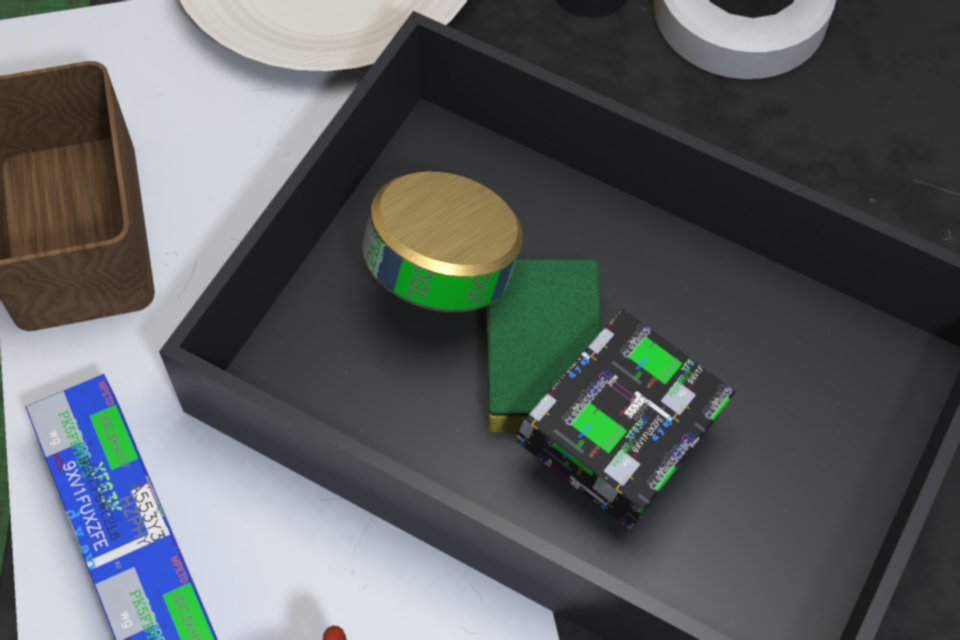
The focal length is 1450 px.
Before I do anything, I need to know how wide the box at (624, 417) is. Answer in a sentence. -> A grasp on the box at (624, 417) requires a jaw opening of about 8 cm.
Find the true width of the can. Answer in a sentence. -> A gripper closing on the can needs an opening of about 8 cm.
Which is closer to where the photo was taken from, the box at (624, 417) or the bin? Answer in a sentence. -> Comparing the box at (624, 417) and the bin, the smaller distance from the camera belongs to the box.
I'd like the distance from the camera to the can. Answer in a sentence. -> The camera sees the can at a depth of 78 cm.
